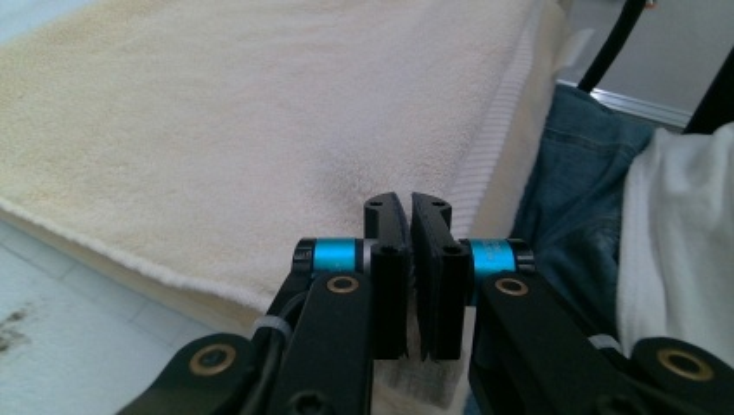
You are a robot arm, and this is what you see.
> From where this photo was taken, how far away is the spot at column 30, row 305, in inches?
Looks like 6.8 in.
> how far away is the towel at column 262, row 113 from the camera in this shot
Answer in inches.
I'd estimate 9.1 in.
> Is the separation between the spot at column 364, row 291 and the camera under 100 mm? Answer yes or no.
Yes.
